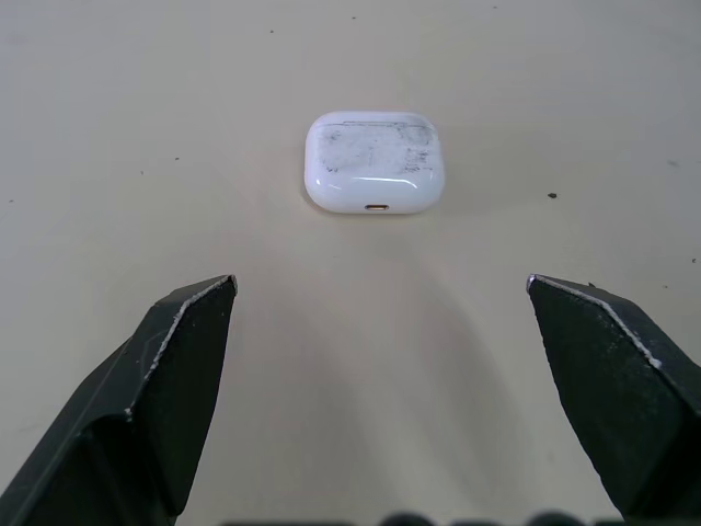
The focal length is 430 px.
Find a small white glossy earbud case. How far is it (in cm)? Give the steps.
Pixel: (370, 161)
Opposite edges: (306, 162), (441, 162)
Size in pixels = 441 - 306 = 135 px
True size ~ 4.7 cm
Depth = focal length * true size / size in pixels = 430 * 4.7 / 135 = 15.0 cm
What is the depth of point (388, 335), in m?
0.128
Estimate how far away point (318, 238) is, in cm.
14.4
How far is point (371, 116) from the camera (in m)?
0.159
